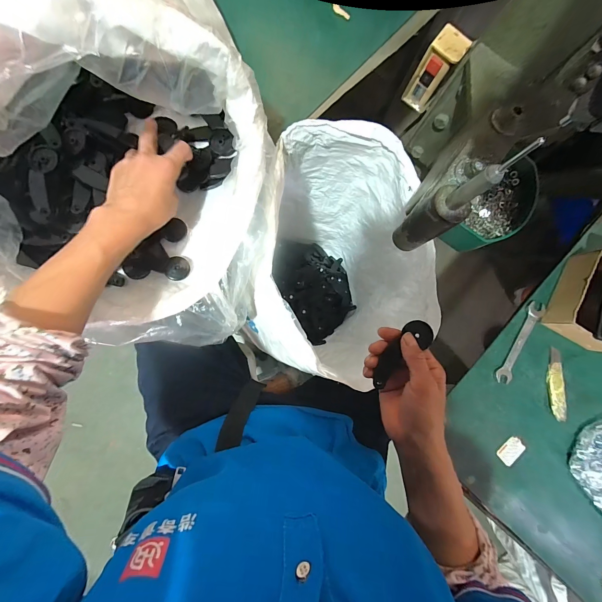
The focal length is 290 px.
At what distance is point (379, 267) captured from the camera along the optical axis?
0.679 metres

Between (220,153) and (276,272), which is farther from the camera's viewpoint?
(276,272)

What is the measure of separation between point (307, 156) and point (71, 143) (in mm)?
337

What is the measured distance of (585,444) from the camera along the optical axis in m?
0.455

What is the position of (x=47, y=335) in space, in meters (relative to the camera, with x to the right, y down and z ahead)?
(-0.210, 0.029, 0.242)

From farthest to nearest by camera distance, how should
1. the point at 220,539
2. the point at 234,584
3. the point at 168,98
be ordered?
the point at 168,98 > the point at 220,539 > the point at 234,584

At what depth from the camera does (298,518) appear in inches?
8.89

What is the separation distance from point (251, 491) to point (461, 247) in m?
0.381

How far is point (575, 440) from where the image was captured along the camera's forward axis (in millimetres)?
463

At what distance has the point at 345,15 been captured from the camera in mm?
438

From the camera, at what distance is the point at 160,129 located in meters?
0.371

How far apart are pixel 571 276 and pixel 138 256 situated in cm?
63.9

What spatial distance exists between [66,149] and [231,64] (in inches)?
9.49

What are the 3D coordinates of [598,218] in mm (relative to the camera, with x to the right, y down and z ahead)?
(481, -133, 473)

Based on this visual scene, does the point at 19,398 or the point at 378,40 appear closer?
the point at 19,398

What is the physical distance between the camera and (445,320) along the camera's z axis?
1518 mm

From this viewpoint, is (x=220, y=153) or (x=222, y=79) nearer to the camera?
(x=222, y=79)

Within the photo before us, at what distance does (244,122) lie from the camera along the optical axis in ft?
1.095

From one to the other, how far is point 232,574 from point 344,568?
0.072 m

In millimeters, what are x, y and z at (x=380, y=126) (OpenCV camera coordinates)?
(122, -265, 445)

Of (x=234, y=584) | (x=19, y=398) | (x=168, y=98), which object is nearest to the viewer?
(x=234, y=584)

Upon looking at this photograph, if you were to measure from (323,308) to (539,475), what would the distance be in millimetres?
580

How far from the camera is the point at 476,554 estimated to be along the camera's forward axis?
0.962 ft
